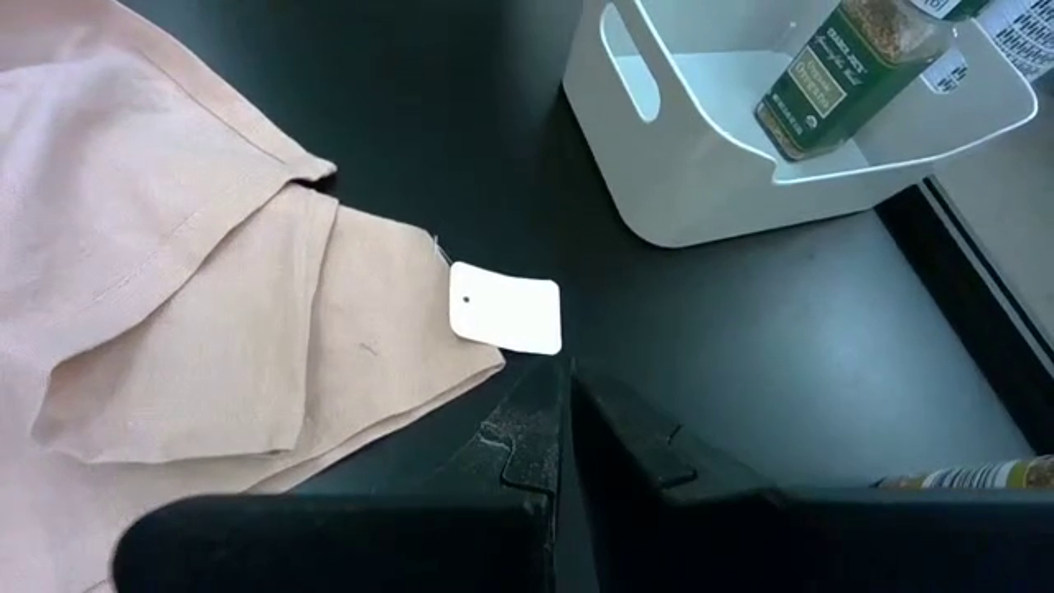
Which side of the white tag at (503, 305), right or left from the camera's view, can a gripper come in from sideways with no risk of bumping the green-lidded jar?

left

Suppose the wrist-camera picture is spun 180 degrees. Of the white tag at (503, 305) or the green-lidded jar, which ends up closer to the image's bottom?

the green-lidded jar

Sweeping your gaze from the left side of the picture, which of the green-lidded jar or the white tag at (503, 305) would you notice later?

the green-lidded jar

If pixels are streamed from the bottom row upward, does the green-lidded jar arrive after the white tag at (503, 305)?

yes

